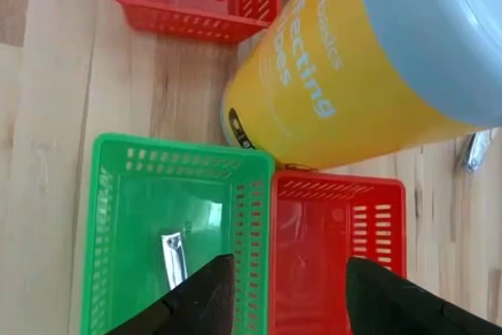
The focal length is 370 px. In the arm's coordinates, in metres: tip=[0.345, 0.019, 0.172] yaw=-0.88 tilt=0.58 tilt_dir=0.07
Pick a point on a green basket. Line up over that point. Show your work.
Green basket: at (117, 215)
Going straight down, the gripper lands at: (184, 251)
Error right in the picture ≈ -0.048 m
Error up in the picture ≈ 0.025 m
Picture right, in the arm's axes = (cos(yaw), sin(yaw)) = (cos(-0.88), sin(-0.88)) = (0.637, -0.771)
Picture up, in the arm's axes = (-sin(yaw), cos(yaw)) = (0.771, 0.637)
Move = error right × picture right + error up × picture up = -0.048 × (0.637, -0.771) + 0.025 × (0.771, 0.637) = (-0.011, 0.053) m
Goal = tip + move = (0.345, 0.019) + (-0.011, 0.053) = (0.334, 0.072) m
Distance to move = √((-0.011)² + 0.053²) = 0.054 m
Already lined up (within 0.02 m)? 0.054 ≥ 0.02, so no
